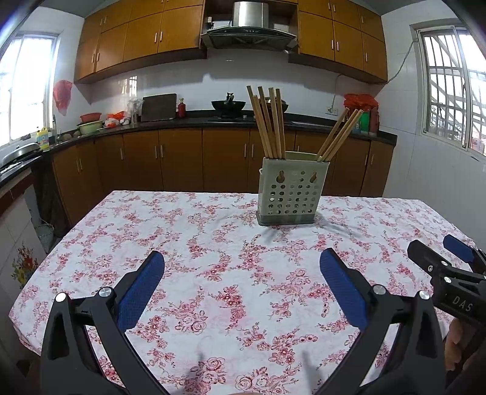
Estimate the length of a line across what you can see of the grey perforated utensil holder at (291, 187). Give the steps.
True size ≈ 15.6 cm
Edges: (289, 224), (295, 151)
Size in the image = √((295 - 289)² + (224 - 151)²) = 73 px
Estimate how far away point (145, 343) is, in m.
0.146
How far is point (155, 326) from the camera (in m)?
0.171
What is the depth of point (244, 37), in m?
1.254
